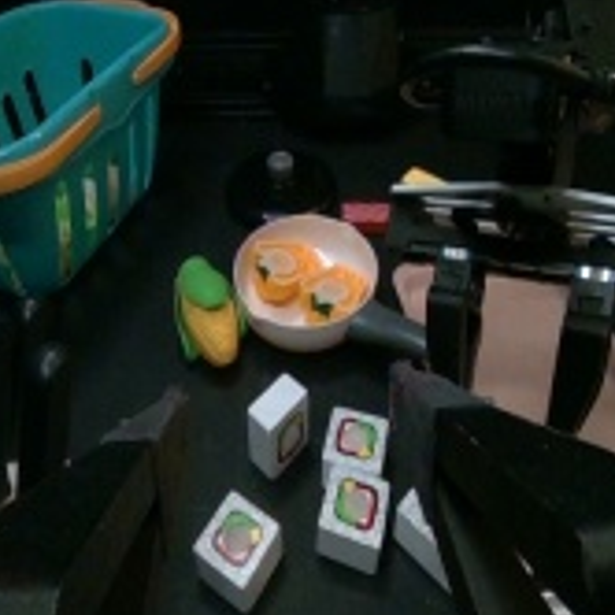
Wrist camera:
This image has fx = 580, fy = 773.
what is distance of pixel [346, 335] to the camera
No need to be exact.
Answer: Relative to the camera, pixel [346, 335] sits at a depth of 47 centimetres.
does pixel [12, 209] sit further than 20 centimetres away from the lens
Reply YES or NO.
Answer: YES
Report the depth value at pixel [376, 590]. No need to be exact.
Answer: Pixel [376, 590] is at a depth of 35 centimetres.
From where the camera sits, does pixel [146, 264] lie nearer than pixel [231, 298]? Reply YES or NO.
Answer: NO
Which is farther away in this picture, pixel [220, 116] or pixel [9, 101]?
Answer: Of pixel [220, 116] and pixel [9, 101], the one farther from the camera is pixel [220, 116].
